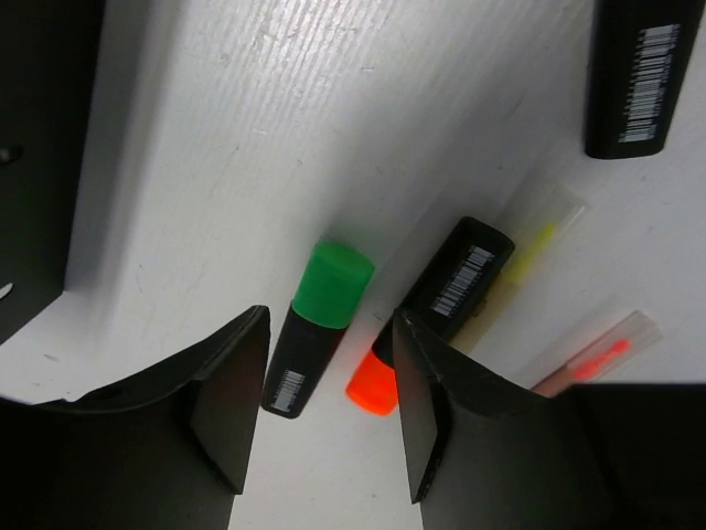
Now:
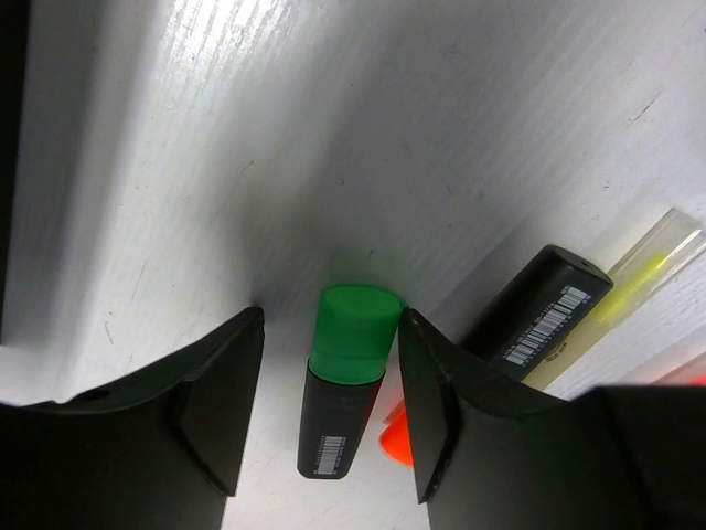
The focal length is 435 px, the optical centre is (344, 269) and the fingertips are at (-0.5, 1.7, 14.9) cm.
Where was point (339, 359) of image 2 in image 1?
[316, 302]
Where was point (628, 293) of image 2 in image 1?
[529, 257]
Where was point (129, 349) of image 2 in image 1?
[153, 297]
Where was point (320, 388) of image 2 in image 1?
[296, 323]
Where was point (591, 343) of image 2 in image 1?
[507, 302]
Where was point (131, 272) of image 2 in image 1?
[155, 233]
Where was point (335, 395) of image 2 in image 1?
[306, 332]
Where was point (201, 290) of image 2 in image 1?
[205, 249]
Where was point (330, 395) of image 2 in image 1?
[302, 331]
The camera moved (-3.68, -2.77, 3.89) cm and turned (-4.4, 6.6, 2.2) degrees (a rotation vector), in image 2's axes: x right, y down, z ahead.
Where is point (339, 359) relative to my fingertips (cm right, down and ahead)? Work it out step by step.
In image 1: (316, 302)
Lens distortion: small
With the camera's turn undone = (316, 302) rotated by (4.4, -6.6, -2.2) degrees = (266, 271)
Shift in y = 271 − 359 = -88 px
Pixels from centre = 271 − 269 = 2 px
Depth = (focal length × move down − pixels from centre × move ahead) / shift = (435 × (-2.77) − 2 × 3.89) / (-88) = (-1204.95 − 7.78) / (-88) = -1212.73 / (-88) = 13.8 cm
Right of the camera = (x − centre x) × depth / focal length = (339 − 344) × 13.8 / 435 = -0.2 cm
Down from the camera = (y − centre y) × depth / focal length = (359 − 269) × 13.8 / 435 = 2.9 cm
Offset = (right, down, depth) − fingertips = (-0.2, 2.9, 13.8) − (-0.5, 1.7, 14.9) = (0.3, 1.2, -1.1) cm
Would closing now pinch that exact spot? yes
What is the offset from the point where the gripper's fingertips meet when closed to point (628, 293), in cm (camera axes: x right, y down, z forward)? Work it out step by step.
In image 1: (529, 257)
Lens distortion: small
With the camera's turn undone = (529, 257) rotated by (4.4, -6.6, -2.2) degrees = (472, 219)
Shift in x = 472 − 628 = -156 px
Pixels from centre = 472 − 344 = 128 px
Depth = (focal length × move right − pixels from centre × move ahead) / shift = (435 × (-3.68) − 128 × 3.89) / (-156) = (-1600.8 − 497.92) / (-156) = -2098.72 / (-156) = 13.5 cm
Right of the camera = (x − centre x) × depth / focal length = (628 − 344) × 13.5 / 435 = 8.8 cm
Down from the camera = (y − centre y) × depth / focal length = (293 − 269) × 13.5 / 435 = 0.7 cm
Offset = (right, down, depth) − fingertips = (8.8, 0.7, 13.5) − (-0.5, 1.7, 14.9) = (9.3, -1.0, -1.4) cm
Would closing now pinch that exact spot? no
